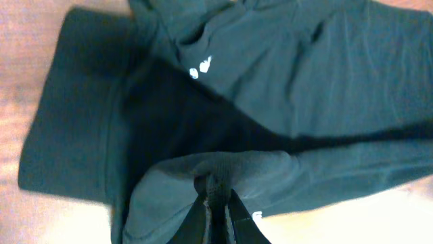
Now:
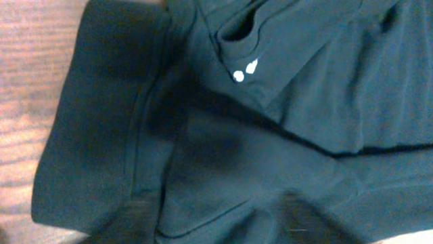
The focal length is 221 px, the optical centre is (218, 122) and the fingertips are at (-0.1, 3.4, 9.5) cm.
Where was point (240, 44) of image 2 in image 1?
[194, 46]
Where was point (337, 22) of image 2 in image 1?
[274, 33]
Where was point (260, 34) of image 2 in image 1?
[210, 40]
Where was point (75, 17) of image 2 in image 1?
[57, 22]
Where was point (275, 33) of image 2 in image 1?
[223, 40]
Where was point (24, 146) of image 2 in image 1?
[10, 128]
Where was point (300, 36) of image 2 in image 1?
[244, 43]
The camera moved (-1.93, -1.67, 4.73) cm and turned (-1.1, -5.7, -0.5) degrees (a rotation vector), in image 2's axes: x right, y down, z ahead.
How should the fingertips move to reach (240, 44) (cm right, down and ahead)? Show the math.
Match in image 1: (194, 46)
Lens distortion: small
With the camera's turn undone = (194, 46) rotated by (1.1, 5.7, 0.5) degrees = (217, 42)
Parallax in x = 217 − 240 = -23 px
Pixels from centre = 217 − 218 = -1 px
Depth = (focal length × move right − pixels from centre × move ahead) ÷ parallax = (221 × (-1.93) − (-1) × 4.73) ÷ (-23) = (-426.53 − (-4.73)) ÷ (-23) = -421.8 ÷ (-23) = 18.3 cm
Right of the camera = (x − centre x) × depth ÷ focal length = (240 − 218) × 18.3 ÷ 221 = 1.8 cm
Down from the camera = (y − centre y) × depth ÷ focal length = (44 − 122) × 18.3 ÷ 221 = -6.5 cm
From the fingertips = (right, down, depth) − fingertips = (1.8, -6.5, 18.3) − (-0.1, 3.4, 9.5) = (1.9, -9.9, 8.8) cm
Between the fingers? no
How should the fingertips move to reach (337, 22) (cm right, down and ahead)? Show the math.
Match in image 1: (274, 33)
Lens distortion: small
With the camera's turn undone = (274, 33) rotated by (1.1, 5.7, 0.5) degrees = (299, 26)
Parallax in x = 299 − 337 = -38 px
Pixels from centre = 299 − 218 = 81 px
Depth = (focal length × move right − pixels from centre × move ahead) ÷ parallax = (221 × (-1.93) − 81 × 4.73) ÷ (-38) = (-426.53 − 383.13) ÷ (-38) = -809.66 ÷ (-38) = 21.3 cm
Right of the camera ≈ 11.7 cm
Down from the camera ≈ -9.8 cm
From the fingertips = (right, down, depth) − fingertips = (11.7, -9.8, 21.3) − (-0.1, 3.4, 9.5) = (11.8, -13.2, 11.8) cm
Between the fingers? no
